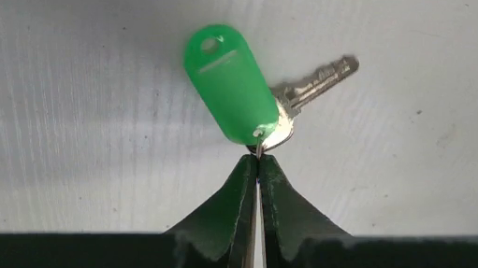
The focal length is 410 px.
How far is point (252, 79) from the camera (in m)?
0.13
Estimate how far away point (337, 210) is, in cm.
22.4
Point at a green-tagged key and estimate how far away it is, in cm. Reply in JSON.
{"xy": [223, 69], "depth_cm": 12.4}
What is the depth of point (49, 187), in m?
0.15
